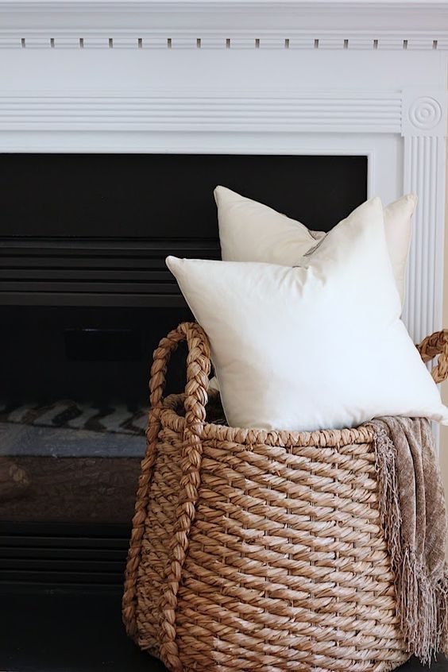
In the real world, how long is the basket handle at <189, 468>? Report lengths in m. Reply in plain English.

Lengthwise, the basket handle at <189, 468> comes in at around 0.67 m.

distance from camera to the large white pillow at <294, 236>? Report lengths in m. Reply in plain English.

The image puts the large white pillow at <294, 236> at a depth of 2.82 m.

